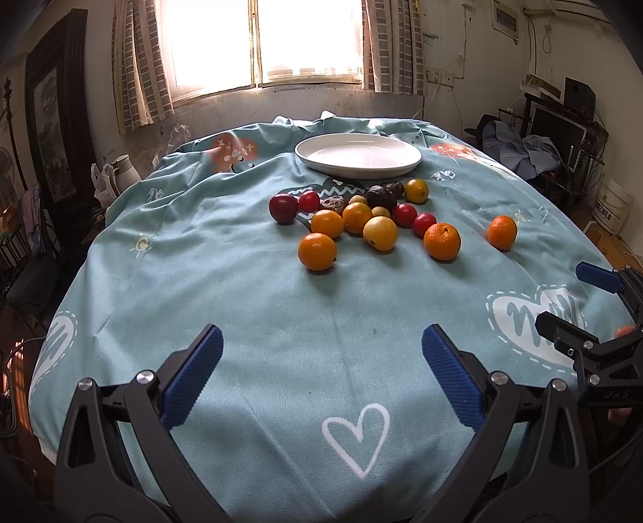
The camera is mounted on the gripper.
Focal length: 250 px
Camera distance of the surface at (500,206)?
About 332 millimeters from the camera.
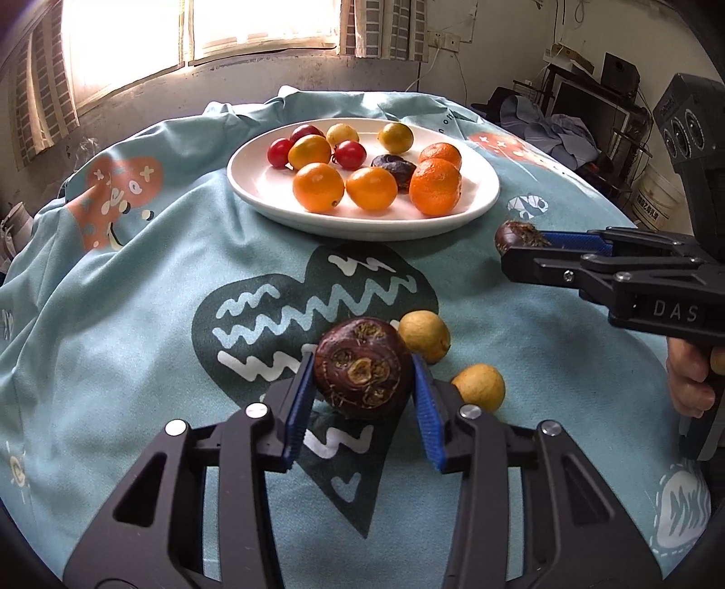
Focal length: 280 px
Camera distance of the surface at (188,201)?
About 206 millimeters from the camera.
